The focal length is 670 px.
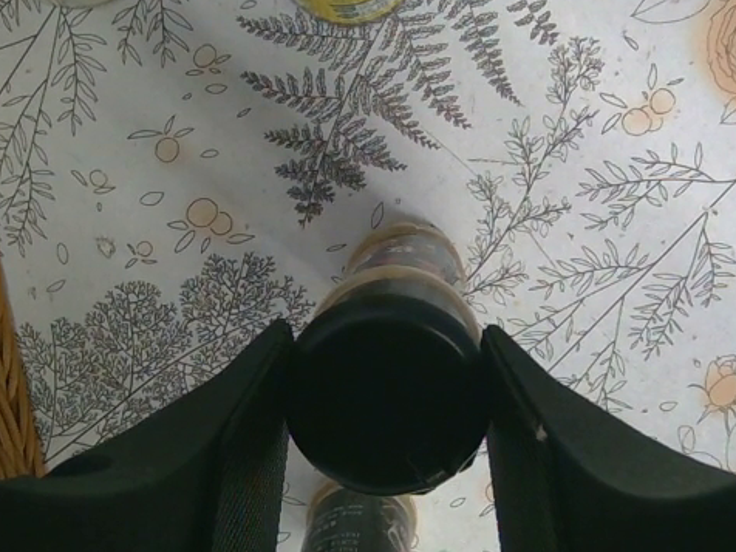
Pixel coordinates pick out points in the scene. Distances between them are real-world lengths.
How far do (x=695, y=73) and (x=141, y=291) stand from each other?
0.203 meters

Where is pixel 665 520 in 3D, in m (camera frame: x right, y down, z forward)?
(0.022, 0.018, 0.048)

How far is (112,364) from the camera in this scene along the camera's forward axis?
0.246 meters

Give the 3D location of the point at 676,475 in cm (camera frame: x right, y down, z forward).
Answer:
(3.2, 2.1, 6.7)

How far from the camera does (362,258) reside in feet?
0.665

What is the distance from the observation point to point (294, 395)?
0.422ft

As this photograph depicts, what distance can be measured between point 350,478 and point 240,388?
3.8cm

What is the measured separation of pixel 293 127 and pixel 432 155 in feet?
0.156

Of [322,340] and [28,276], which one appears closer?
[322,340]

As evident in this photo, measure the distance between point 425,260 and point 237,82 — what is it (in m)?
0.095

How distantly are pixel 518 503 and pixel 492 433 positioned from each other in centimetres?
2.4

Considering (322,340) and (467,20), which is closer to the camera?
(322,340)

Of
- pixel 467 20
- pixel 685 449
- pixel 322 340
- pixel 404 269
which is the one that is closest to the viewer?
pixel 322 340

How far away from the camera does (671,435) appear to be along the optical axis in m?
0.237

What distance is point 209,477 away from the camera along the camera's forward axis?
0.077 metres

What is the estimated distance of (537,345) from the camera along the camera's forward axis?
233mm

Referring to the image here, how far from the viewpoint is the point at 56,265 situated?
239 millimetres

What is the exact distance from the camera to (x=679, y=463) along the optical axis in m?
0.074

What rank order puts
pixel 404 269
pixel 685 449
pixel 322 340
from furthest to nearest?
pixel 685 449
pixel 404 269
pixel 322 340

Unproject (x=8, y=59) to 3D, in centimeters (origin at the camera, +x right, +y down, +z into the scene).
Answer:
(-12.1, -7.3, 22.5)

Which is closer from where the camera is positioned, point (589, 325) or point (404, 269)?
point (404, 269)

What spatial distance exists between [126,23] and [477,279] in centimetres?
14.5

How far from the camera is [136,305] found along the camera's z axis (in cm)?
24.1
